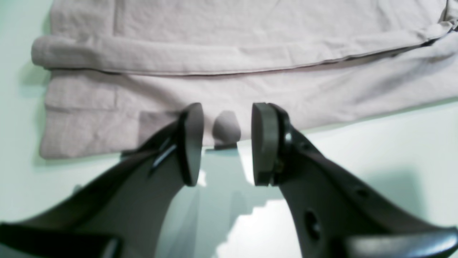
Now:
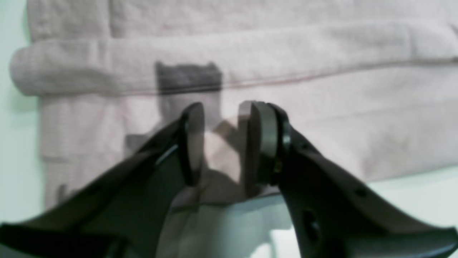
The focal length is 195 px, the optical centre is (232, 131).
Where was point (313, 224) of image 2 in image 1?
on the gripper
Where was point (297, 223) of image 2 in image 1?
on the gripper
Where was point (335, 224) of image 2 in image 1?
on the gripper
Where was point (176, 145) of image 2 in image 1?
on the gripper
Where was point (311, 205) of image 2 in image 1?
on the gripper
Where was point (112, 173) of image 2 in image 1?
on the gripper
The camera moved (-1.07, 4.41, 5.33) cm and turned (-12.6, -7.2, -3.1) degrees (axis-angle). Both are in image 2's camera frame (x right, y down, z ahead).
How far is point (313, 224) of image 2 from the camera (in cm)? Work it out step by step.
In image 1: it moves with the camera, so can't triangulate
Depth ≈ 7.1 cm
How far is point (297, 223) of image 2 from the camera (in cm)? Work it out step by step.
In image 1: it moves with the camera, so can't triangulate
Depth ≈ 8.0 cm
